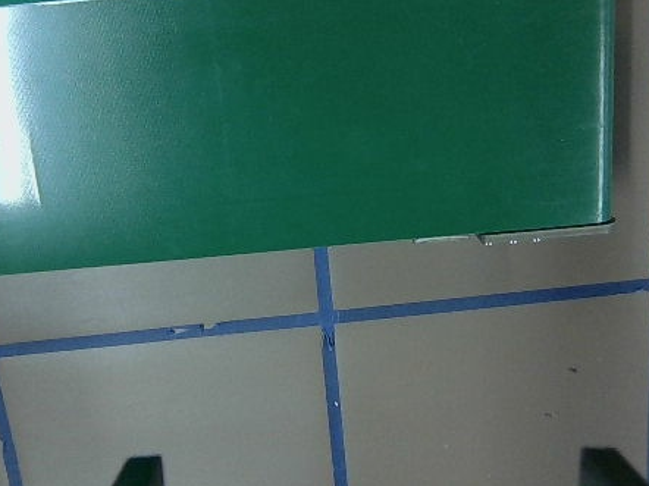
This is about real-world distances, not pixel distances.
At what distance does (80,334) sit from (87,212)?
134 mm

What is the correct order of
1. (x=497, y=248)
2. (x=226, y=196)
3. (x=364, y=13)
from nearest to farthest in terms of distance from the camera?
1. (x=364, y=13)
2. (x=226, y=196)
3. (x=497, y=248)

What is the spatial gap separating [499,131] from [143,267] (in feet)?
0.84

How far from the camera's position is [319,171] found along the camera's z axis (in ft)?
1.27

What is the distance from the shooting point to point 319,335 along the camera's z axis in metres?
0.49

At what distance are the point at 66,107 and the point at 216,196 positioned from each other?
9.5 cm

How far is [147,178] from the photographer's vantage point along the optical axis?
1.261ft

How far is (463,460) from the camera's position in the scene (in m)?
0.53

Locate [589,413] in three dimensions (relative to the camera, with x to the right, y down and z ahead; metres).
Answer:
(0.198, 0.127, 0.518)

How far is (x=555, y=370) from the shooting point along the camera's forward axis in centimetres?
50.7

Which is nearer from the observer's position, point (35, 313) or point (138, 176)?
point (138, 176)

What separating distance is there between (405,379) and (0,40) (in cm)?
34.5

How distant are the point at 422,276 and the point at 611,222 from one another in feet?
0.43

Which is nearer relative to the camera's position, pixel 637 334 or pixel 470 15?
pixel 470 15

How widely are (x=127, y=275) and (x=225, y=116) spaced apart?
158 millimetres

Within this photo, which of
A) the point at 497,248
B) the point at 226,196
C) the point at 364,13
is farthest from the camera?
the point at 497,248

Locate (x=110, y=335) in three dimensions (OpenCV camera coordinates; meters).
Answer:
(-0.153, 0.066, 0.489)

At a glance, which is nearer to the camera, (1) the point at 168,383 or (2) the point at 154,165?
(2) the point at 154,165

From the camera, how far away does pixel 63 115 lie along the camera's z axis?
0.37 m

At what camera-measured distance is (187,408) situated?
0.51m

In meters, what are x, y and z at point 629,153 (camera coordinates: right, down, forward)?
(0.206, -0.061, 0.462)

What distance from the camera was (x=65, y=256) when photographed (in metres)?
0.40

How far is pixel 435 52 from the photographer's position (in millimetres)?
371
